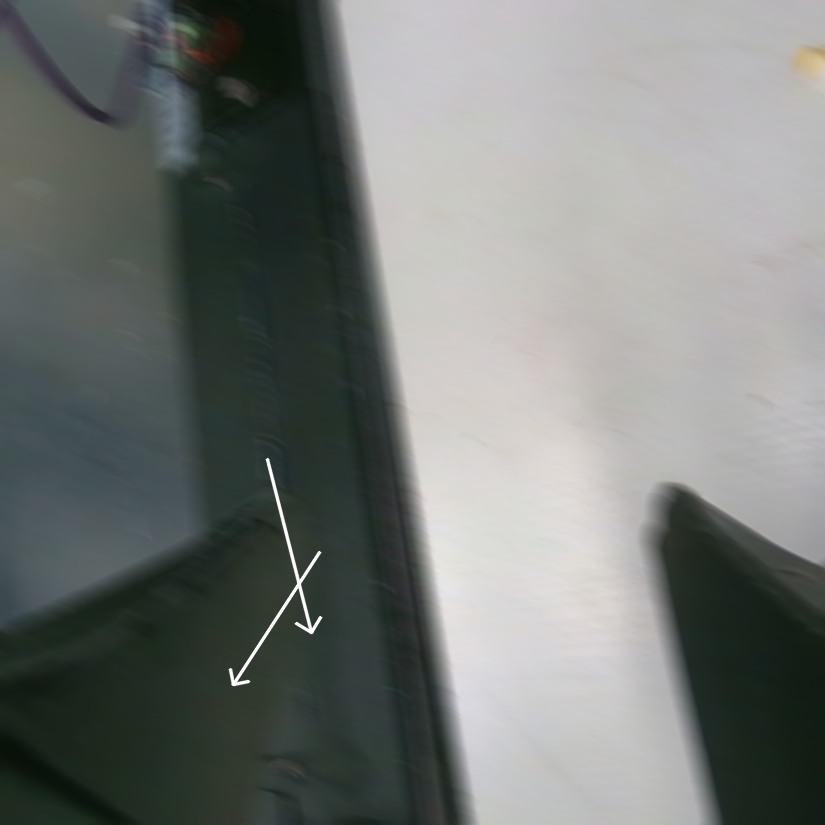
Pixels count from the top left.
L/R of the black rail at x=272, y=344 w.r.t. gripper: left
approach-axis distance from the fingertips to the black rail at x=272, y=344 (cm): 22.8
